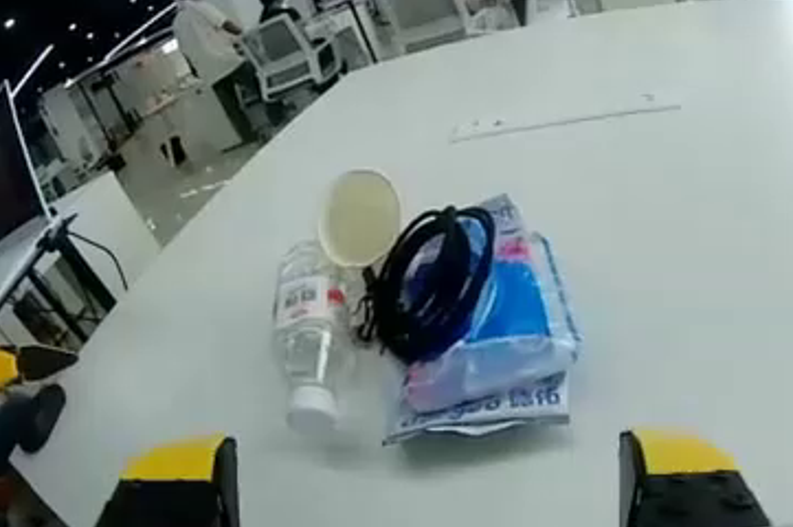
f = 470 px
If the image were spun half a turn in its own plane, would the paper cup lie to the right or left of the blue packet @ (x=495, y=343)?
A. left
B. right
B.
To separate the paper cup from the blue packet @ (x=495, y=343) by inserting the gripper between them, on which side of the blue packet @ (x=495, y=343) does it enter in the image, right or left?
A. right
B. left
B.
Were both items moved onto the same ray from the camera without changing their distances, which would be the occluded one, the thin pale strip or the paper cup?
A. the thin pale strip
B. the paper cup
A.
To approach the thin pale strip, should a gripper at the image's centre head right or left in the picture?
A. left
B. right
B.
